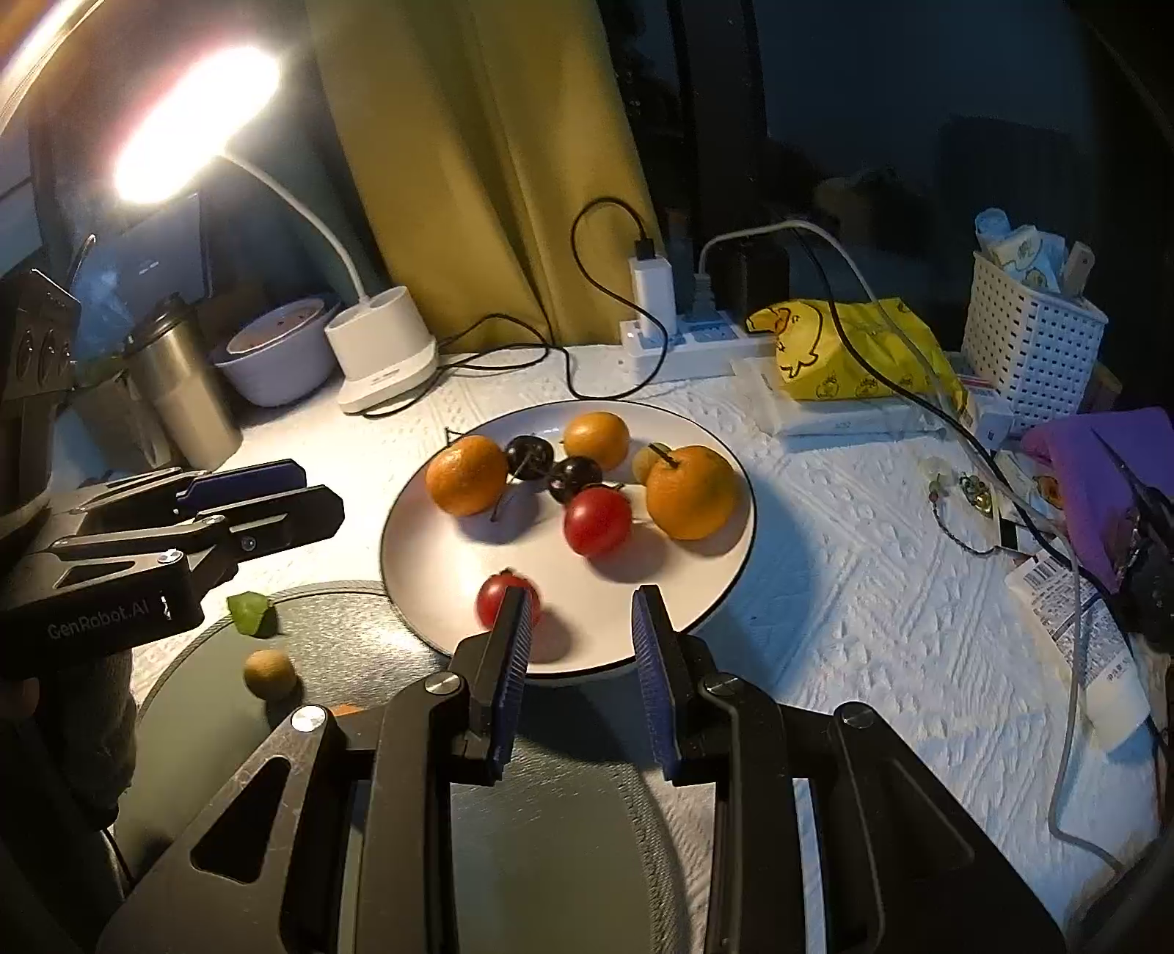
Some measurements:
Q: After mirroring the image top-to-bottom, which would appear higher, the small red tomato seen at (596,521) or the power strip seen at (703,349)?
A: The small red tomato
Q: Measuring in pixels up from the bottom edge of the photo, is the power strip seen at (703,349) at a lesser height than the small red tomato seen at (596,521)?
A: No
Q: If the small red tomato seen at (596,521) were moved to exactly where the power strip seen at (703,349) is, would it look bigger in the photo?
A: No
